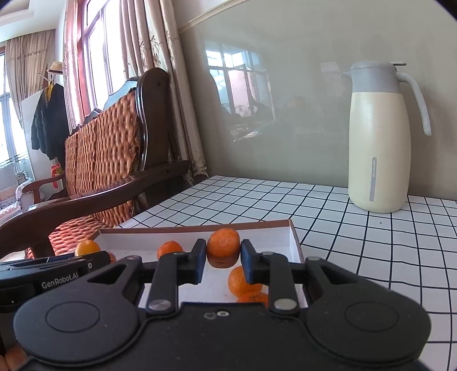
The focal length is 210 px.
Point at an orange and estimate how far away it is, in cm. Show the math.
Position in the image: (172, 245)
Edges: (156, 252), (180, 245)
Apparent size = sqrt((180 - 156)^2 + (252 - 245)^2) = 25 px
True size ≈ 3.6 cm
Depth = focal length * true size / apparent size = 210 * 3.6 / 25 = 30.2 cm
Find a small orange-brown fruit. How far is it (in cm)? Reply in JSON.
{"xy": [222, 246], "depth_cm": 12.9}
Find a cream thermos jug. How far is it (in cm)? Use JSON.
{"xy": [380, 135], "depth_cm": 27.3}
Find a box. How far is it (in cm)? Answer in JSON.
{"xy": [276, 236], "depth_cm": 28.6}
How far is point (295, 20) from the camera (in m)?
0.38
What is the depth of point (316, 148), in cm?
49.2
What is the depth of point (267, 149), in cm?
58.6
